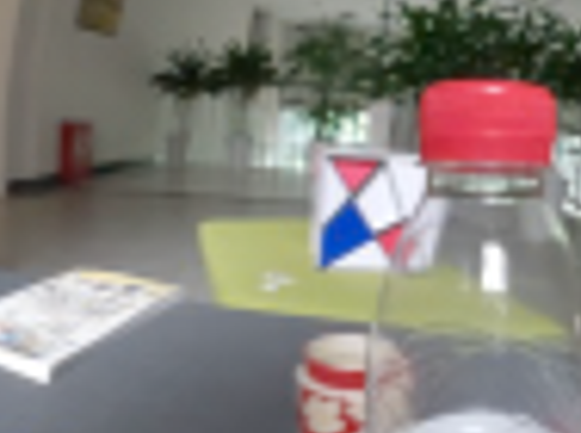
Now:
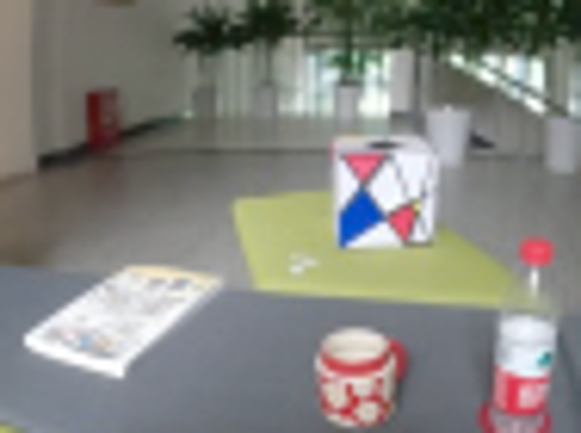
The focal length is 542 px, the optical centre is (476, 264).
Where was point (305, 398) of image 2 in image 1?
[274, 424]
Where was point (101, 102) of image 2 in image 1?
[75, 133]
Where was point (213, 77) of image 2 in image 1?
[187, 122]
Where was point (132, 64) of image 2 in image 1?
[108, 100]
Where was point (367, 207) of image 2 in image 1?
[355, 222]
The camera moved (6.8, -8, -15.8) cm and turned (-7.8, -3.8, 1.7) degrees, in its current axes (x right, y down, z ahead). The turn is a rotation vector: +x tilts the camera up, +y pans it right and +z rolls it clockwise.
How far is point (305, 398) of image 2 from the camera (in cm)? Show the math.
In image 1: (274, 424)
Lens distortion: too large to triangulate
Estimated depth ≈ 64.6 cm
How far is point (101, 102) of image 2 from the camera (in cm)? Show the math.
In image 1: (75, 133)
Lens distortion: too large to triangulate
Estimated depth ≈ 408.5 cm
